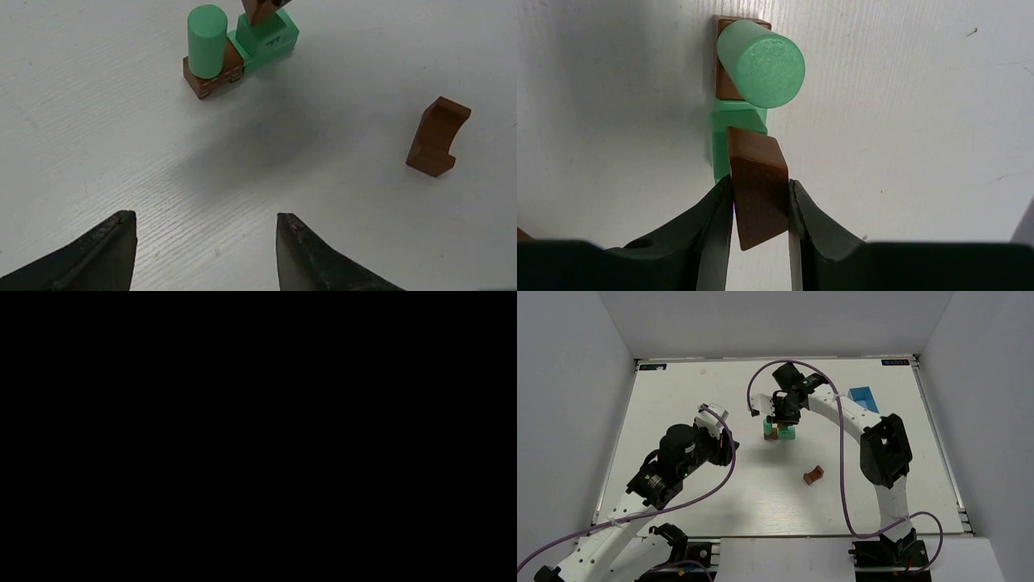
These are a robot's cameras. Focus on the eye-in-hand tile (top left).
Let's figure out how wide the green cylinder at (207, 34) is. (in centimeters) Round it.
The green cylinder at (207, 34) is roughly 3 centimeters across.

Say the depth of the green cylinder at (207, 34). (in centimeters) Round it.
Looking through the camera, the green cylinder at (207, 34) is about 32 centimeters away.

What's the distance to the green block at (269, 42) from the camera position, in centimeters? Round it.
The distance from the camera to the green block at (269, 42) is 37 centimeters.

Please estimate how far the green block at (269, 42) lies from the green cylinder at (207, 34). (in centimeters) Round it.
From the green block at (269, 42) to the green cylinder at (207, 34) it is 7 centimeters.

